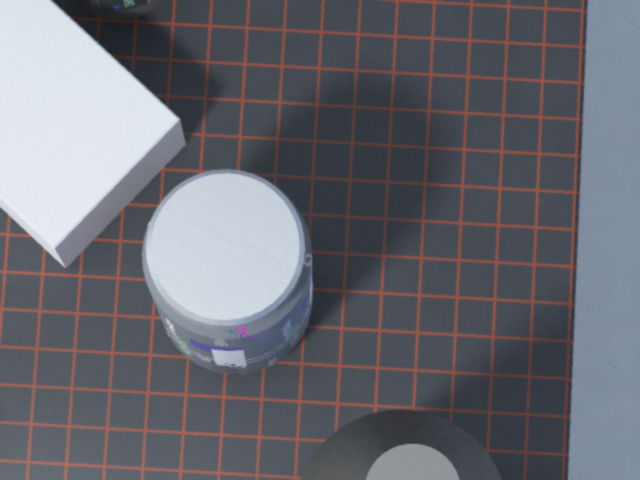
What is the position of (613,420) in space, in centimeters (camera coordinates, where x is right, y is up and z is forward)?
(19.7, -12.1, 179.5)

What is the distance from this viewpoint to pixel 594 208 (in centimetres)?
181.9

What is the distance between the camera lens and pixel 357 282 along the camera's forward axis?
1.145 meters

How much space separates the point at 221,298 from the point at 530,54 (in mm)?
228

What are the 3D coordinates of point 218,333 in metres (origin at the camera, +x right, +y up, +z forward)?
(-0.039, -0.036, 1.020)

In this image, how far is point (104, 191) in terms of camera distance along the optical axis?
1098mm

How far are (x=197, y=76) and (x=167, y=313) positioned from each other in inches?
6.69

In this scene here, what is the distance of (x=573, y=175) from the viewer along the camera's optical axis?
1.153 m

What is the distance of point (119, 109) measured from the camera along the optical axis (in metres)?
1.104

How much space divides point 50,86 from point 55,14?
31mm

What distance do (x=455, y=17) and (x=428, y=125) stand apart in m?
0.049

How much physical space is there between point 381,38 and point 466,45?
3.7 centimetres

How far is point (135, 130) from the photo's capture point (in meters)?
1.102

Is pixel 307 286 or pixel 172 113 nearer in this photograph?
pixel 307 286

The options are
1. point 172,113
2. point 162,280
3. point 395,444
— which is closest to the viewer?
point 395,444

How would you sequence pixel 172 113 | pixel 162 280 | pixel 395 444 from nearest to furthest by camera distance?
pixel 395 444
pixel 162 280
pixel 172 113

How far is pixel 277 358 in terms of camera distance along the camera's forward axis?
1.123 meters

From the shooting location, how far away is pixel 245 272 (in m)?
1.005

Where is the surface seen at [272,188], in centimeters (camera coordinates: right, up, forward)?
(-1.8, 1.9, 101.1)

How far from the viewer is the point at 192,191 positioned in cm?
101.0

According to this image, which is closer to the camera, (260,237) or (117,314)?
(260,237)

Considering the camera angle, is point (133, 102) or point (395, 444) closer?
point (395, 444)

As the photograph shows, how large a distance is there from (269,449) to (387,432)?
214 millimetres
